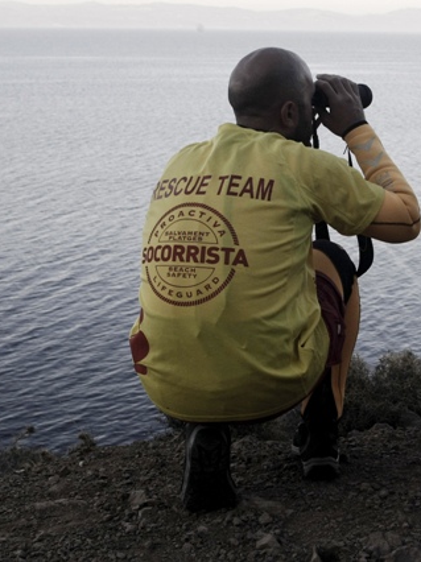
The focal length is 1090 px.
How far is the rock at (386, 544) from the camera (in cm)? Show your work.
Opposite edges: (363, 544), (403, 544)
Physical size ≈ 15.1 cm
Size in the image = 403 - 363 = 40 px
Distance = focal length * physical size / size in the image = 1090 * 15.1 / 40 = 411.5 cm
